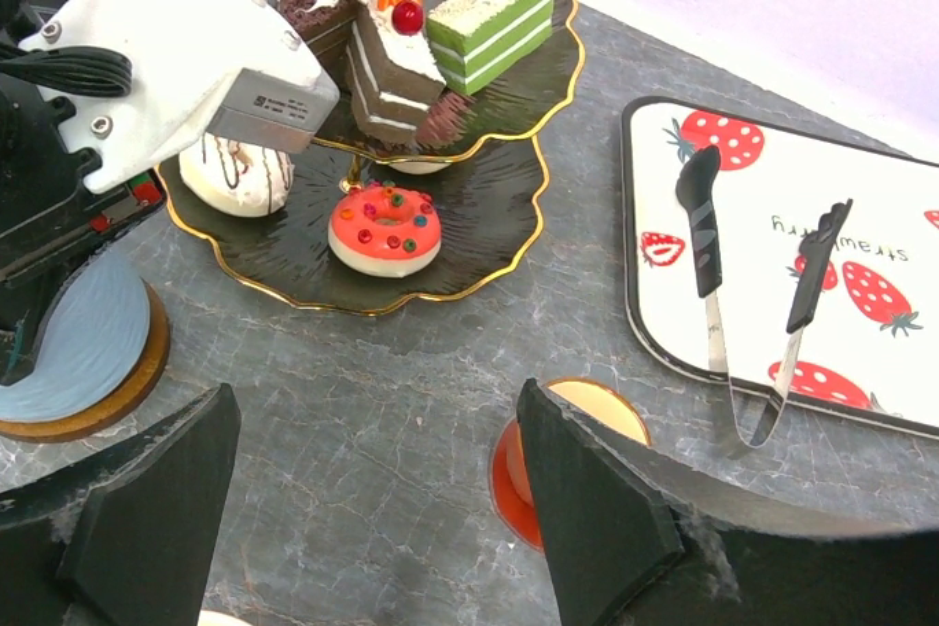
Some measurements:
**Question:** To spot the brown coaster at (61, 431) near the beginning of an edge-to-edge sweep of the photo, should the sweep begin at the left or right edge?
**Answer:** left

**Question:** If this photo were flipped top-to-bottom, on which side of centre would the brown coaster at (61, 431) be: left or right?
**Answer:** left

